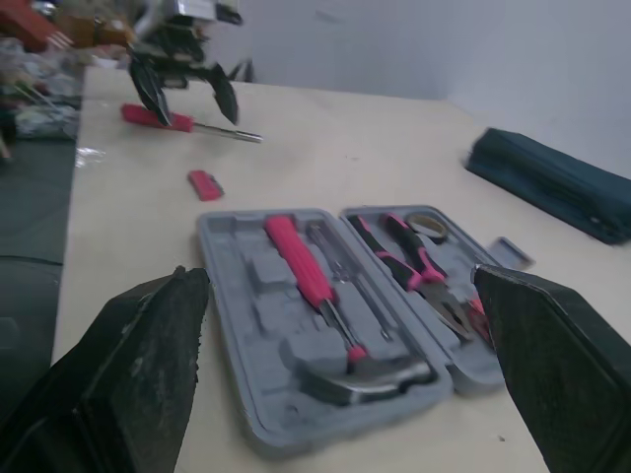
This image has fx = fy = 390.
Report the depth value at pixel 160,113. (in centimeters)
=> About 39.1 cm.
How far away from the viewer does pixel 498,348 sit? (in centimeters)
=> About 8.9 cm.
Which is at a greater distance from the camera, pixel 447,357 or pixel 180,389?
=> Pixel 447,357.
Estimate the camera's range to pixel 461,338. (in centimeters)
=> About 26.0 cm.
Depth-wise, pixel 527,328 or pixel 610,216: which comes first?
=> Pixel 527,328.
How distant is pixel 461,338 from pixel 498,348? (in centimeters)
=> About 18.5 cm.
